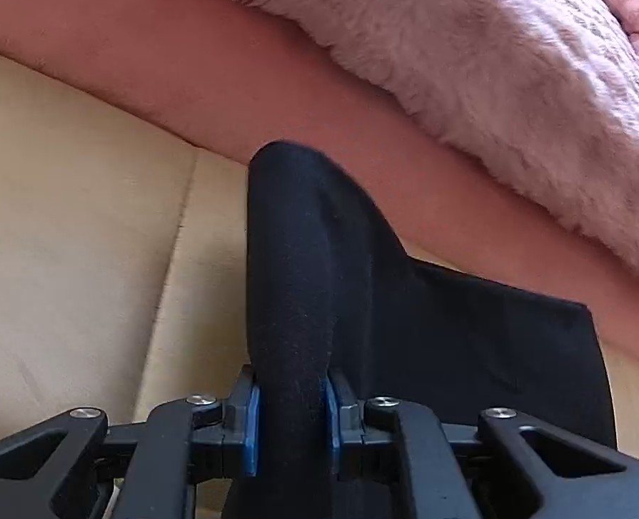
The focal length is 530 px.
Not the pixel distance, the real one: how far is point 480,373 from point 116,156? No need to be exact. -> 19 centimeters
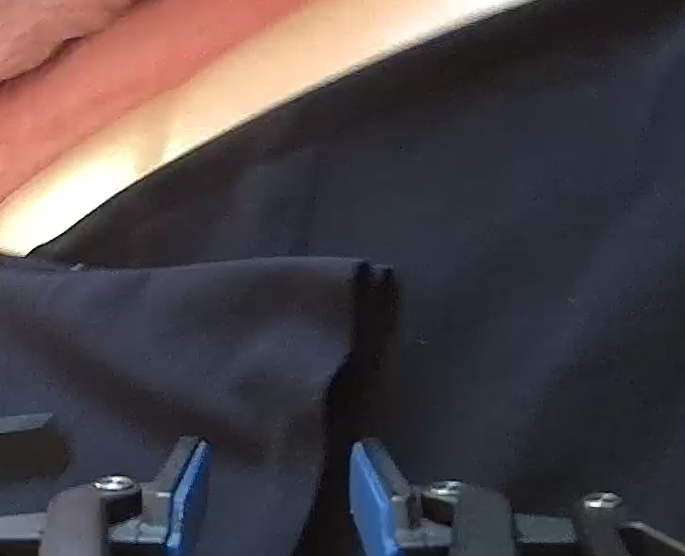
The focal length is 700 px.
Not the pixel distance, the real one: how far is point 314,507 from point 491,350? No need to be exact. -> 6 centimeters
